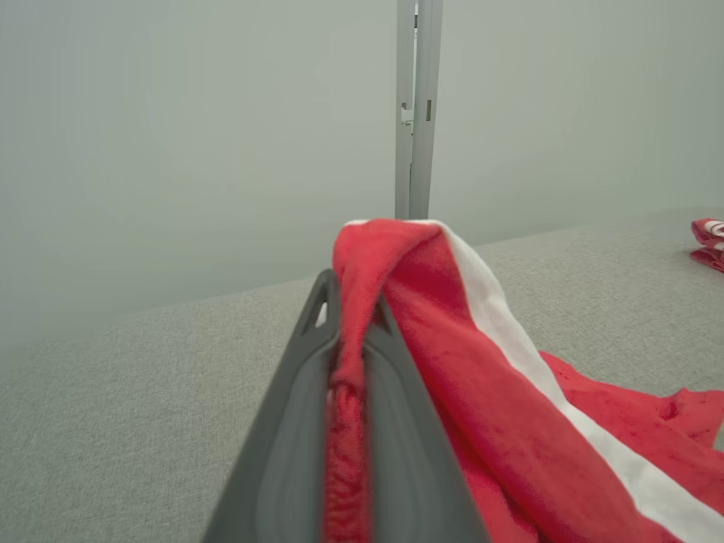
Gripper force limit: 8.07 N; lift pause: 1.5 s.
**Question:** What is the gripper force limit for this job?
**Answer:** 8.07 N.

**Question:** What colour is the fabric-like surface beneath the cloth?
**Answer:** Grey.

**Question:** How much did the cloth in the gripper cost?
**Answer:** I can't tell its price from a photo.

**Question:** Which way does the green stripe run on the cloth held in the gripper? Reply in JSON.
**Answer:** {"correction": "The stripe on the cloth is white, not green.", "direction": "from the gripper tips down towards the lower right"}

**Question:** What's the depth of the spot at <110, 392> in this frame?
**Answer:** 277 millimetres

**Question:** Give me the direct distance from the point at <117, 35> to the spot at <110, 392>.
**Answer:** 475 millimetres

